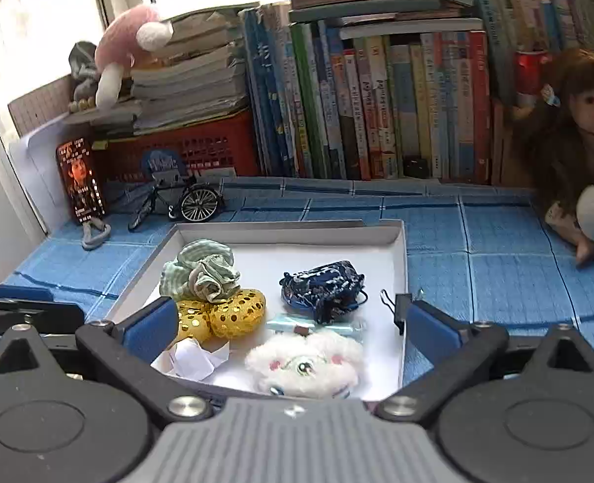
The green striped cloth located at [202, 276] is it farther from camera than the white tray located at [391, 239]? No.
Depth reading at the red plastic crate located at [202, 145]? Approximately 578 mm.
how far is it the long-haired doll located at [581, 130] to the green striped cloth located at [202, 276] Approximately 458 mm.
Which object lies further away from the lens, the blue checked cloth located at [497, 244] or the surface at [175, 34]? The surface at [175, 34].
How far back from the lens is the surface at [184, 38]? Approximately 490 mm.
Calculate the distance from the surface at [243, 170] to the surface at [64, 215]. Approximately 385 mm.
